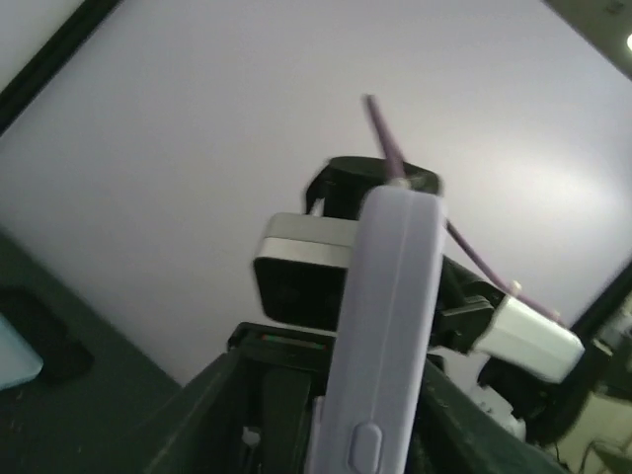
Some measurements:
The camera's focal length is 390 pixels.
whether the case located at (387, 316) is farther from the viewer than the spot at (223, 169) no
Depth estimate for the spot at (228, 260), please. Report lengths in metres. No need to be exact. Its depth is about 0.69 m.
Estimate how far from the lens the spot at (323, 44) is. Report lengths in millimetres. Roughly 687 mm from the viewpoint.
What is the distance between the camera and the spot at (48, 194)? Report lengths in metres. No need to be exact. The camera is 0.69 m from the spot at (48, 194).
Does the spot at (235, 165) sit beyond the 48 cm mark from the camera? yes
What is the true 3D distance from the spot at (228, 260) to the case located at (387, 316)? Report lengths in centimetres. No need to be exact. They're about 65 cm apart.
